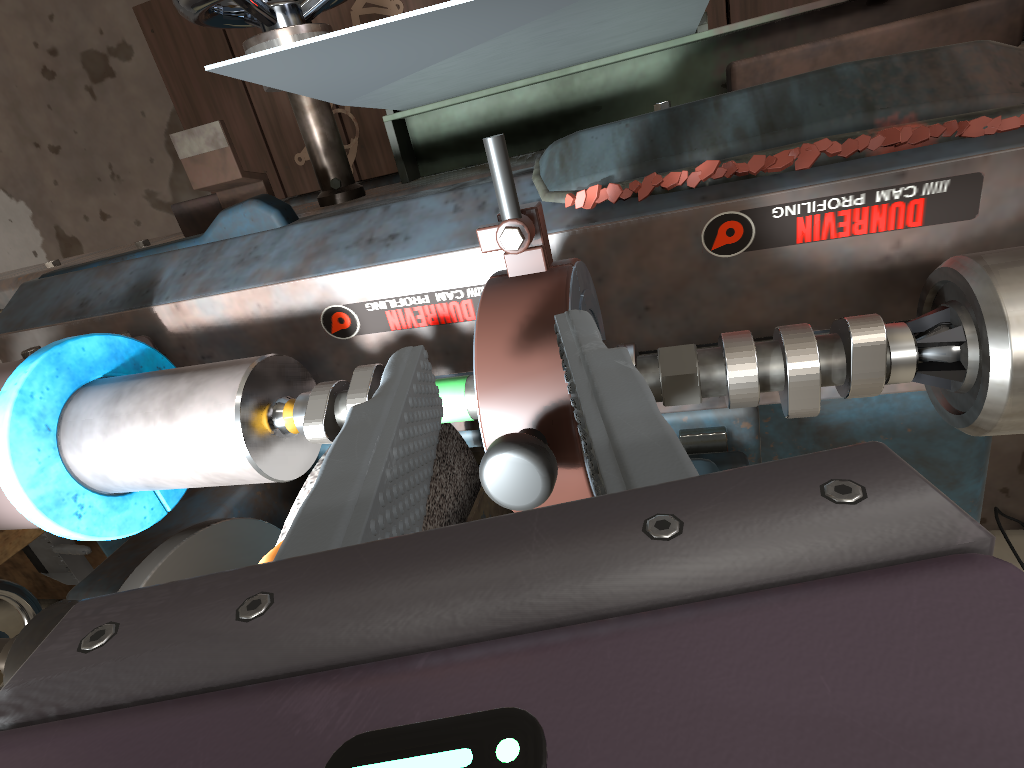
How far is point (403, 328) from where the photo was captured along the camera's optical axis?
1.141 ft

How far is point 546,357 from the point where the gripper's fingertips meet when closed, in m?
0.031

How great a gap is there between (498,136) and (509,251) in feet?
0.135

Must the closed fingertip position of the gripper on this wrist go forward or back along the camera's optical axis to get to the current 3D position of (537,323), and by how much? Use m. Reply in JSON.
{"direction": "forward", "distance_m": 0.030}

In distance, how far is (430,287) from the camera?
33.2cm

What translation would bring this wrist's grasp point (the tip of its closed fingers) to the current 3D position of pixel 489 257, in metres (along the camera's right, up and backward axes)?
(-0.007, 0.062, -0.130)

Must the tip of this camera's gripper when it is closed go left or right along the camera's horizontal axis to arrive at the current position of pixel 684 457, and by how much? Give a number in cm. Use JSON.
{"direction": "right", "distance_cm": 3.4}

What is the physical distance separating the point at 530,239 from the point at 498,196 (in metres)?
0.020

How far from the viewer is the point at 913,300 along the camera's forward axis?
0.283 metres

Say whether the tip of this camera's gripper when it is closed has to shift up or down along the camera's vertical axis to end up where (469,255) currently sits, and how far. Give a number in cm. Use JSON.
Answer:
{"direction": "up", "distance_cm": 6.4}

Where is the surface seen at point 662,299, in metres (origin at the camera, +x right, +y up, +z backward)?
(0.080, 0.045, -0.308)

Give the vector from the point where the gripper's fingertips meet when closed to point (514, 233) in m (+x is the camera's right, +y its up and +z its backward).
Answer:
(0.006, 0.050, -0.032)

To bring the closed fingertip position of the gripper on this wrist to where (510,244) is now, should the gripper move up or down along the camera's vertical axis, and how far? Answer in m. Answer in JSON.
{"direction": "up", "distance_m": 0.047}

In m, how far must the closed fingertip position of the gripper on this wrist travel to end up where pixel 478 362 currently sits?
0.034

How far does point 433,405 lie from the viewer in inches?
6.98

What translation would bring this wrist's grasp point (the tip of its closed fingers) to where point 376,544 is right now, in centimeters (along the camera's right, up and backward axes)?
(-1.3, -2.8, 10.9)

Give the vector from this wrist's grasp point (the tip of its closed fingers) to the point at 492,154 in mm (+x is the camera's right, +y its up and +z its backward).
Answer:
(-2, 77, -24)

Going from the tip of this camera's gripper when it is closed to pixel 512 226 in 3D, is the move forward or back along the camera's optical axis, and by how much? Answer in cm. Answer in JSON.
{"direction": "forward", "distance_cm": 3.3}

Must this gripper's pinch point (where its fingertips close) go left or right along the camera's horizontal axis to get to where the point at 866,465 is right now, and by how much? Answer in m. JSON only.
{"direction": "right", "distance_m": 0.047}
